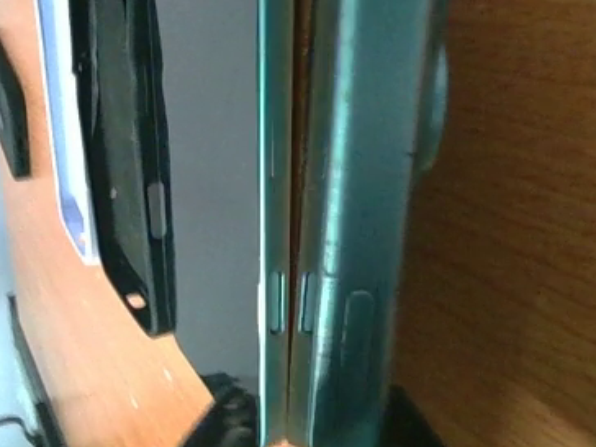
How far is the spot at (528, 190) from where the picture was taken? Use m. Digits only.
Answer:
0.090
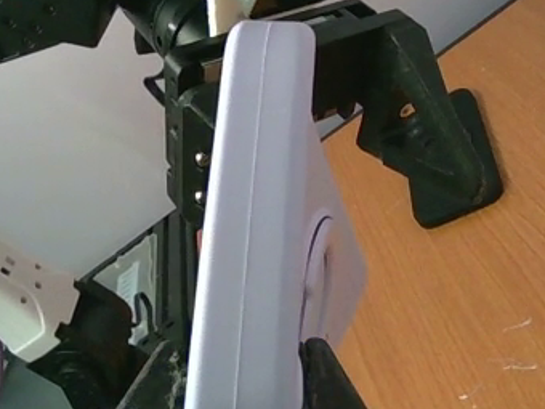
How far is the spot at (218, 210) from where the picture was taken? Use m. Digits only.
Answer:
0.077
